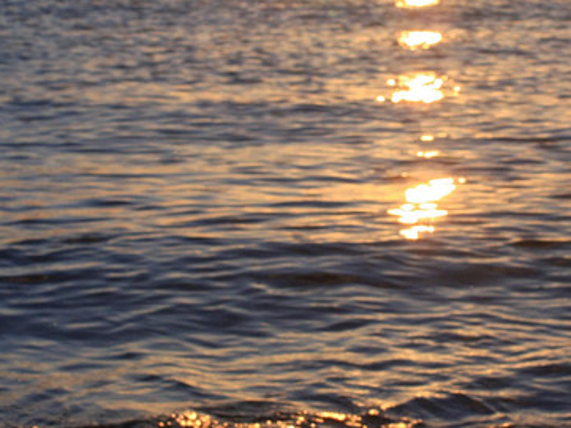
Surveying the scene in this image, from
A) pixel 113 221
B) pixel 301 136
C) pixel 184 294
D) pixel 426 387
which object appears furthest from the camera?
pixel 301 136

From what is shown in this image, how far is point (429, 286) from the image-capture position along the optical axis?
13.8 m

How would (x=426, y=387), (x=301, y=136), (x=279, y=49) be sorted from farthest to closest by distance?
1. (x=279, y=49)
2. (x=301, y=136)
3. (x=426, y=387)

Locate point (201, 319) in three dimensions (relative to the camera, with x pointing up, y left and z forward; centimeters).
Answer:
(-99, 79, 1264)

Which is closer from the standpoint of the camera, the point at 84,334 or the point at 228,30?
the point at 84,334

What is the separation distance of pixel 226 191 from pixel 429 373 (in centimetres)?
829

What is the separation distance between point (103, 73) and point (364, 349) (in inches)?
922

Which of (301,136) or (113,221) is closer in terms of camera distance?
(113,221)

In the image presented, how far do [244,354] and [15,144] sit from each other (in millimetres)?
12318

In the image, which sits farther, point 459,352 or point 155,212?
point 155,212

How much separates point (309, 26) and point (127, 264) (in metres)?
38.1

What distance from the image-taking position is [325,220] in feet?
55.7

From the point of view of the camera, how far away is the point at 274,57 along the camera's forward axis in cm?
3873

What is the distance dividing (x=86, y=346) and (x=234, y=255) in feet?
11.0

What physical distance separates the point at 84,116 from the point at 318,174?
25.3 ft

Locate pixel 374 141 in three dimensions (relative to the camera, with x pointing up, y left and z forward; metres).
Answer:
(1.30, -1.58, 23.75)

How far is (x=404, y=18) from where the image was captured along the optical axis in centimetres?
5731

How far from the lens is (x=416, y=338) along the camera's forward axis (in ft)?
39.4

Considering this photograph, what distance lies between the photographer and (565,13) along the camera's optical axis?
191ft

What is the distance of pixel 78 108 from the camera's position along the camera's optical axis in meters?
27.5

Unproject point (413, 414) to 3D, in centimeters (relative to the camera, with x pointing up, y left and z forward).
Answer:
(-150, -96, 1006)

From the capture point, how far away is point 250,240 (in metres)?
15.7

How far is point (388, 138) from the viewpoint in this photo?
24115 mm
